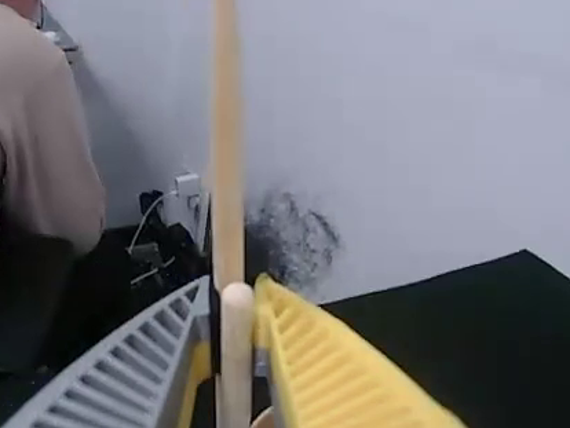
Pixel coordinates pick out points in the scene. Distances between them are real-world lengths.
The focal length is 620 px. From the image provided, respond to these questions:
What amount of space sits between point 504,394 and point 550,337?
0.10 m

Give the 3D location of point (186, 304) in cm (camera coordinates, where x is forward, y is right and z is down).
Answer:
(12.4, -2.0, 1.8)

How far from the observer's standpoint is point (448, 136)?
0.80m

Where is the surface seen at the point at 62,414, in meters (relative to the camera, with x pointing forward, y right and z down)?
(0.090, -0.032, 0.029)

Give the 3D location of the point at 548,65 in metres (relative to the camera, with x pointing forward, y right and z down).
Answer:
(0.684, 0.289, -0.163)

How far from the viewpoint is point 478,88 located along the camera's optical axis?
750 mm

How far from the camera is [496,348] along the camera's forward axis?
1.951 feet

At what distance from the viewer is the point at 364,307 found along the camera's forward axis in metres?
0.62

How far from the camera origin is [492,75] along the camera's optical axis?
28.84 inches

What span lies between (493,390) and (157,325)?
1.647 feet

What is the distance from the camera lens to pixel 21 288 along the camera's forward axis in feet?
2.21

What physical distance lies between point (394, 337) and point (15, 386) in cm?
33.2

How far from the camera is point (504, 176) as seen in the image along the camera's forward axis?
0.75 m

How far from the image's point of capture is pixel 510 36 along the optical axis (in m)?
0.71

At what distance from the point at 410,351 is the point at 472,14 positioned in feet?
1.34

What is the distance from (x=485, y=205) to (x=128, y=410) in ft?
2.43

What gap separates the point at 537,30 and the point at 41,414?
71.2 centimetres

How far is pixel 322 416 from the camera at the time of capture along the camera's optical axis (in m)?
0.09
